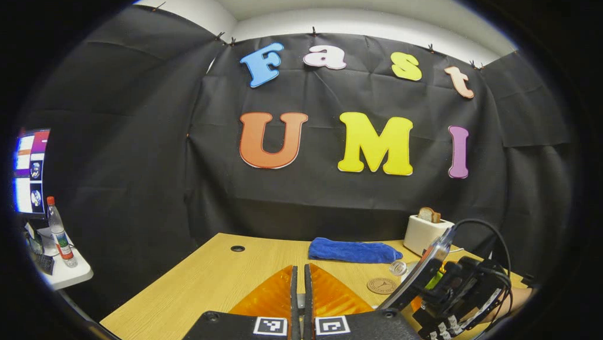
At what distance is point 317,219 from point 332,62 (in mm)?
876

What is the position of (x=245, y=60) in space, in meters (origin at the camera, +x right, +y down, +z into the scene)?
(-0.316, -0.739, 0.888)

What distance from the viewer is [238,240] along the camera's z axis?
661 millimetres

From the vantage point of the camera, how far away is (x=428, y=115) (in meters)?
0.721

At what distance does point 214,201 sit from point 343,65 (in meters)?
0.978

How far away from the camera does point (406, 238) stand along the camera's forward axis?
2.066ft

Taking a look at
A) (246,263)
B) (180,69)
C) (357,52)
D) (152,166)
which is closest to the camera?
(246,263)

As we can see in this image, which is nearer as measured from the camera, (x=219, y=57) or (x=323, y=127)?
(x=323, y=127)

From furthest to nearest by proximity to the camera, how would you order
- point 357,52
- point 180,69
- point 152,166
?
point 357,52
point 180,69
point 152,166

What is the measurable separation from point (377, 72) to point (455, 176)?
68.7cm

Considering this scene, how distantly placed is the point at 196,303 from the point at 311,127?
0.785m

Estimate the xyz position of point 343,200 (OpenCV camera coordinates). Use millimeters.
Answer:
(162, 133, 704)

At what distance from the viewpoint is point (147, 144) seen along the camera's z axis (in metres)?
0.564

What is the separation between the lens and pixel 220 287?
0.330 m

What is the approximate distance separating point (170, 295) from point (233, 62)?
1.213m

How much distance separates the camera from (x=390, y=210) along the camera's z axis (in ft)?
2.254

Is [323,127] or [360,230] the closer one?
[360,230]

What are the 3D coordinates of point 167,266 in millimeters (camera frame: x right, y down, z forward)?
(-595, 459, 561)

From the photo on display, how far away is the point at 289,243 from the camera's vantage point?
0.681 meters

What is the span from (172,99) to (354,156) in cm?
87.1

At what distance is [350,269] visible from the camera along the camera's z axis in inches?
18.70

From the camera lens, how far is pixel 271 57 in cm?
87.0

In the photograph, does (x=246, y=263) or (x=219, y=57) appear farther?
(x=219, y=57)
